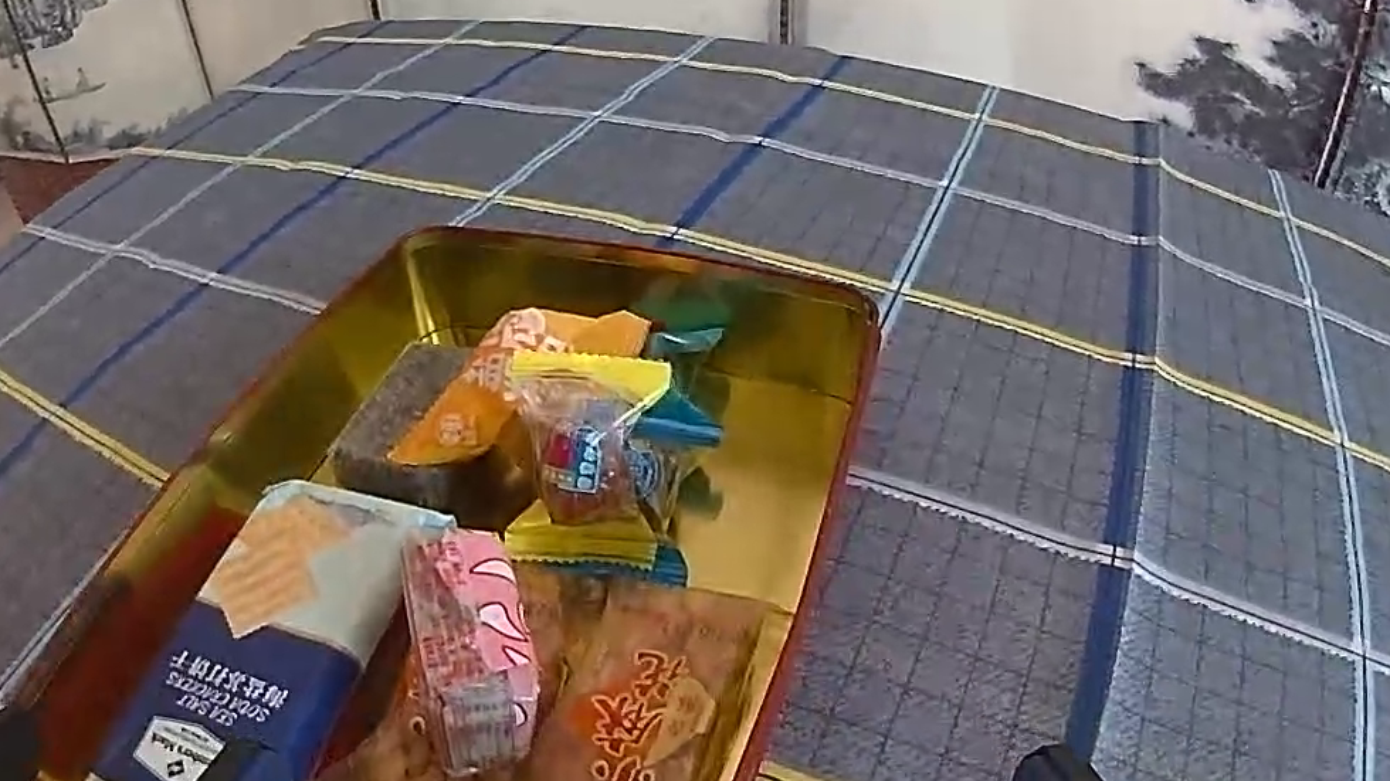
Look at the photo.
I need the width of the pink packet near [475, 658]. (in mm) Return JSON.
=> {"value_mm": 25}
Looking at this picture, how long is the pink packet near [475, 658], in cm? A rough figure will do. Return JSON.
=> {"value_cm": 6}
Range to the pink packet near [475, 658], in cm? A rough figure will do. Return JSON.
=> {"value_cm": 18}
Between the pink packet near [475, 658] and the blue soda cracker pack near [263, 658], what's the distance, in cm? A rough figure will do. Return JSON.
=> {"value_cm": 7}
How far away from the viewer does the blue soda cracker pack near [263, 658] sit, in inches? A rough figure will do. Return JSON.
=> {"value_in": 8}
